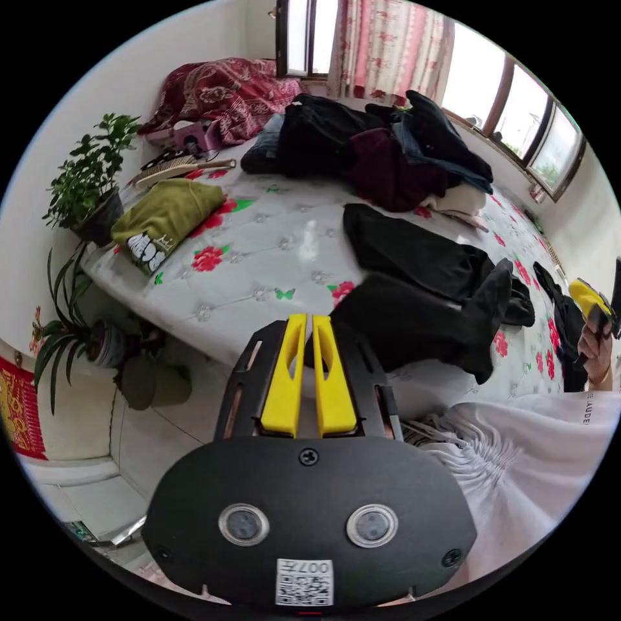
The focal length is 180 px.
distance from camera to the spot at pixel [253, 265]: 42.5 centimetres
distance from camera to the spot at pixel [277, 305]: 38.4 centimetres
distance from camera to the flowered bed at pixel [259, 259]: 43.4 centimetres
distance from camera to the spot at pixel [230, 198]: 53.6 centimetres
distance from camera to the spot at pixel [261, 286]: 40.1 centimetres
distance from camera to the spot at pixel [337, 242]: 46.9 centimetres
